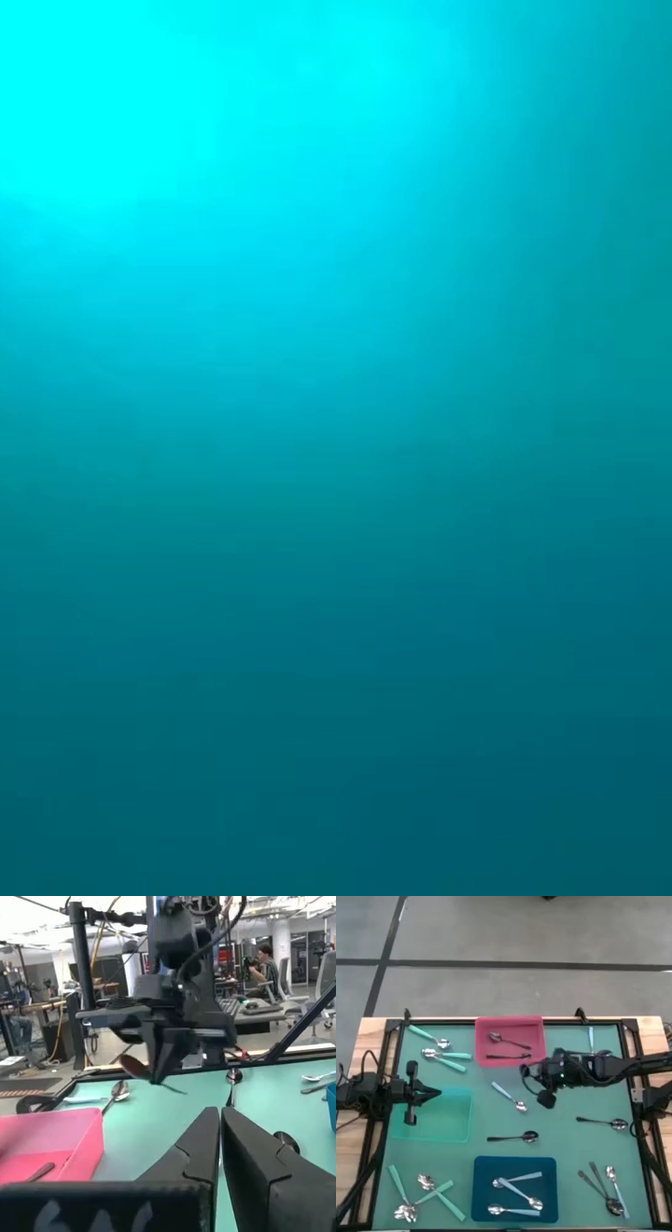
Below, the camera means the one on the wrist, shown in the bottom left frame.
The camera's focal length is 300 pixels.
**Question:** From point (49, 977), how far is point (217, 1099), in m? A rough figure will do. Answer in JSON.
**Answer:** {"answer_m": 4.7}

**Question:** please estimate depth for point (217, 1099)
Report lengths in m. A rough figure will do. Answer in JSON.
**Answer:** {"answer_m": 0.6}

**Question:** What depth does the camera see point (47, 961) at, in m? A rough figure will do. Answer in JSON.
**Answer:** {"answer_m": 4.6}

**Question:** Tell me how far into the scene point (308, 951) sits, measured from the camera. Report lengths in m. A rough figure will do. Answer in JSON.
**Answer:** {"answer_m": 4.4}

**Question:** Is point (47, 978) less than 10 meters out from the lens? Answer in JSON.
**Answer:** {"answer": true}

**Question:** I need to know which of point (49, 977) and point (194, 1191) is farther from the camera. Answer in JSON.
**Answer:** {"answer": "point (49, 977)"}

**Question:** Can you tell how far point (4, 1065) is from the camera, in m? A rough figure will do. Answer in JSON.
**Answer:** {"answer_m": 3.9}

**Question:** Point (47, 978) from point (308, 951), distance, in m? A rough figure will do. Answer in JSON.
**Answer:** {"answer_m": 3.9}

